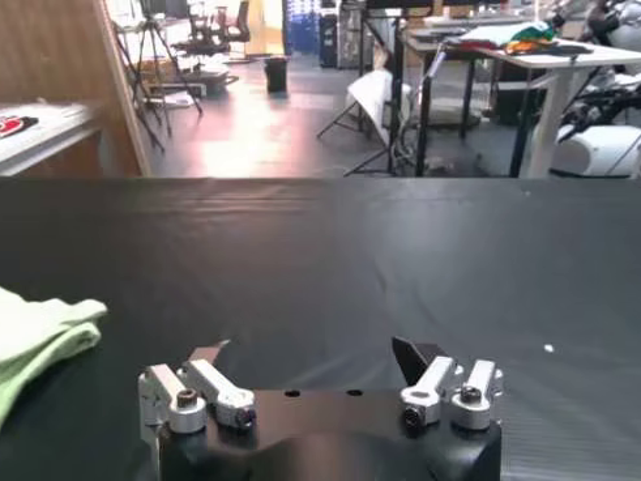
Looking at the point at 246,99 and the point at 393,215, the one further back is the point at 246,99.
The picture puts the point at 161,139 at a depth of 365.6 centimeters.
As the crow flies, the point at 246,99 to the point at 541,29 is 365.7 centimeters.
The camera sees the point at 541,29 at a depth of 157.0 centimeters.
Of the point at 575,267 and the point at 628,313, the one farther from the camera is the point at 575,267.
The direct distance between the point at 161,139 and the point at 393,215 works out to 357.2 centimeters.
